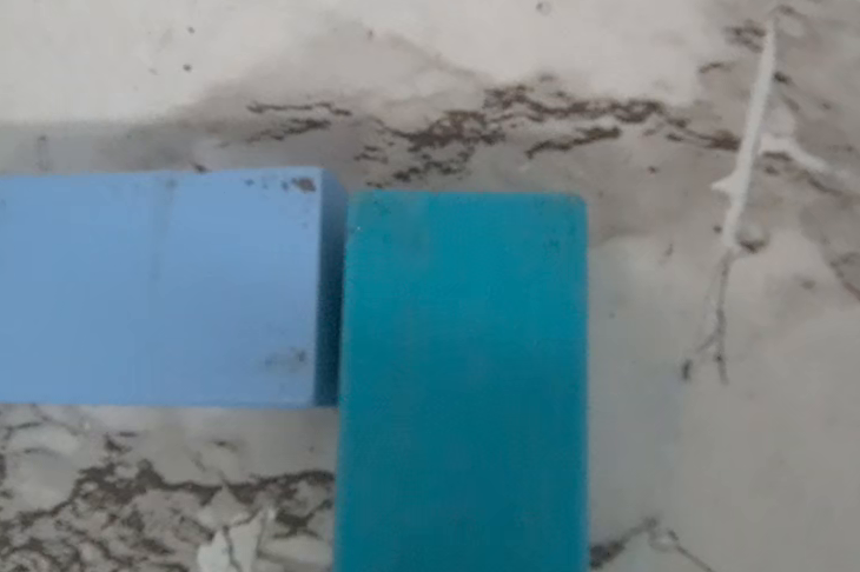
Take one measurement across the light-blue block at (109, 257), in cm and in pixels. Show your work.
Actual size ≈ 2.8 cm
Edges: (108, 405), (111, 173)
Apparent size = √((111 - 108)² + (405 - 173)²) = 232 px
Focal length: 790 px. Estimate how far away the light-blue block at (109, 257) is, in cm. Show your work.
Distance from the camera = focal length · actual size / apparent size = 790 · 2.8 / 232 = 9.5 cm
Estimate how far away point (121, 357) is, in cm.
10.0
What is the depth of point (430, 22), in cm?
11.7
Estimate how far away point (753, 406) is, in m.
0.103
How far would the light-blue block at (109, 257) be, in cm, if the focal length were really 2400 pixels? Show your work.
Distance from the camera = focal length · actual size / apparent size = 2400 · 2.8 / 232 = 29.0 cm
